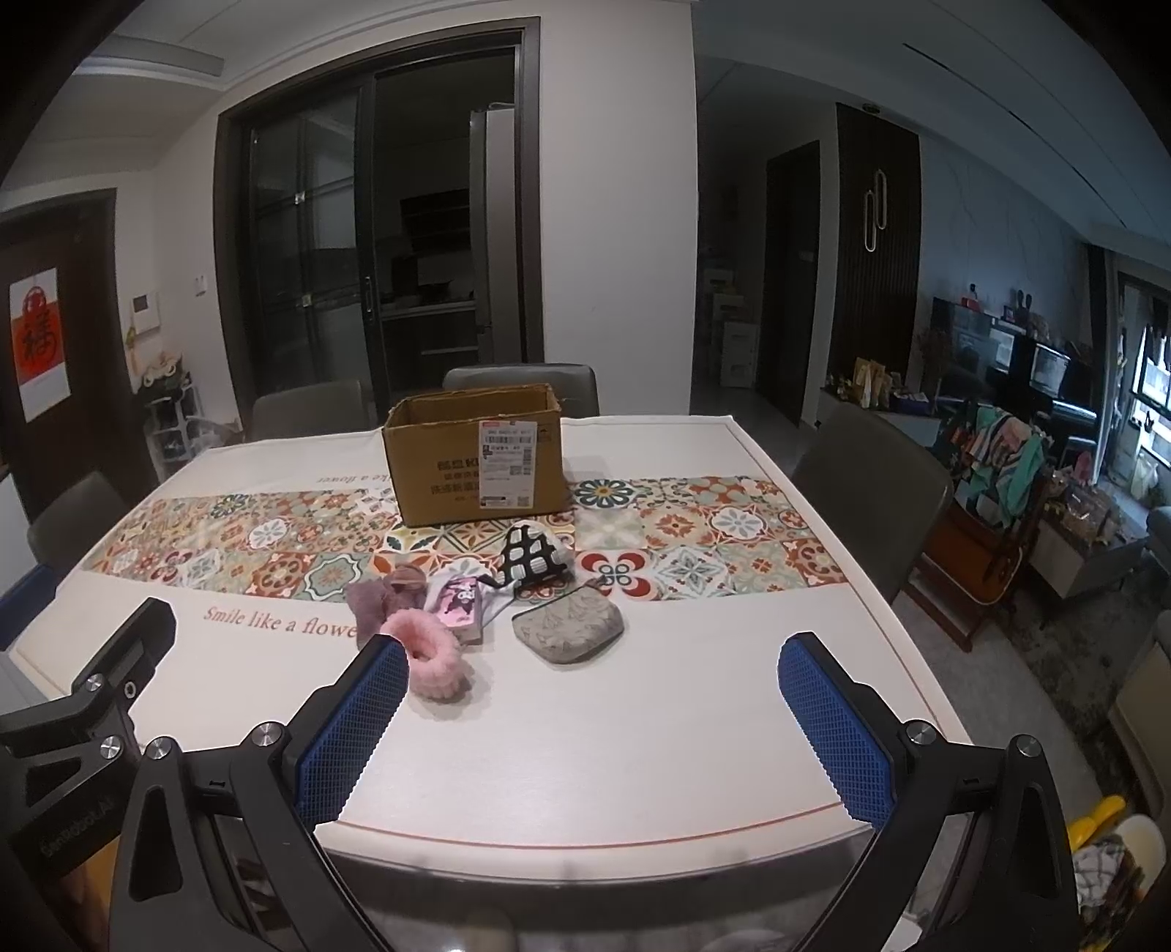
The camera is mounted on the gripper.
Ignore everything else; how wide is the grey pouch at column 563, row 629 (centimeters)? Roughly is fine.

9 centimeters

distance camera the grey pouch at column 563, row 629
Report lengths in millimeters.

418 millimeters

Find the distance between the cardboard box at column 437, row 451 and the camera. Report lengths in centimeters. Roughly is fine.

55 centimeters

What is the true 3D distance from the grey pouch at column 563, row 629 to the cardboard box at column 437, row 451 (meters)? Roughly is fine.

0.28 meters

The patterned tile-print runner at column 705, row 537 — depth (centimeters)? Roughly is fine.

57 centimeters

